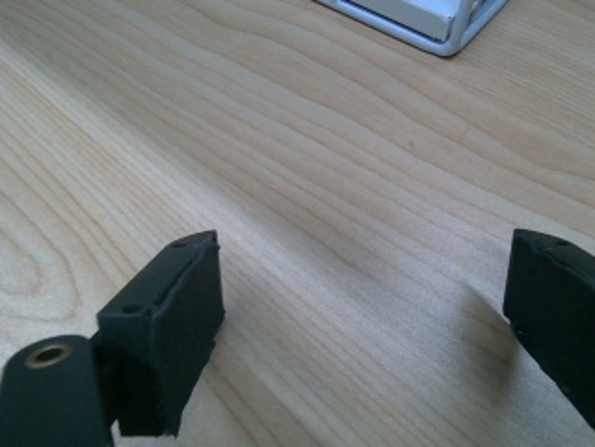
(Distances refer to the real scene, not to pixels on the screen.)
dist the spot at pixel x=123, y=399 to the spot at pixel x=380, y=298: 6 cm
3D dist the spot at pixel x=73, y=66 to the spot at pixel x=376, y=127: 11 cm
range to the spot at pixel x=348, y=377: 10 cm
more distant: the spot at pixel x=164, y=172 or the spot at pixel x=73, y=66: the spot at pixel x=73, y=66
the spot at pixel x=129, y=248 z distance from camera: 12 cm
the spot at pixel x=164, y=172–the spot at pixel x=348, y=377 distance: 8 cm
